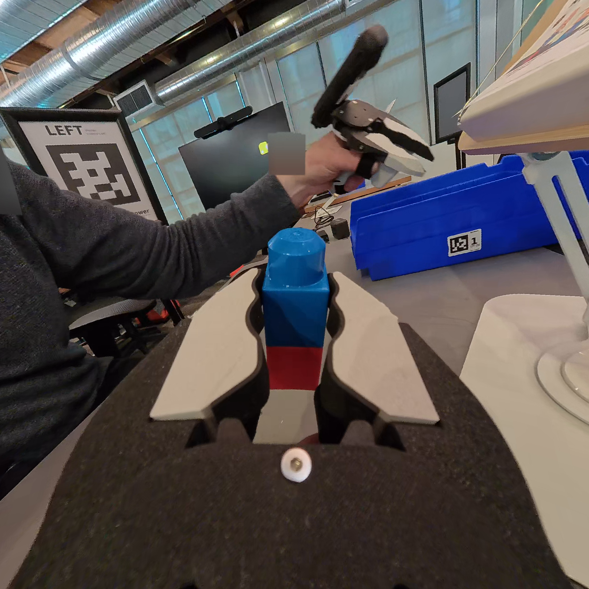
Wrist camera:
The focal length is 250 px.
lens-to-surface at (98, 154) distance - 653 mm
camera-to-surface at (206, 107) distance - 4569 mm
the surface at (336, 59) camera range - 3924 mm
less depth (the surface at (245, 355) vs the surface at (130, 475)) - the surface at (130, 475)
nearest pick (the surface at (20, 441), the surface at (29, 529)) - the surface at (29, 529)
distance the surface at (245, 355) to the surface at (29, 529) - 269 mm
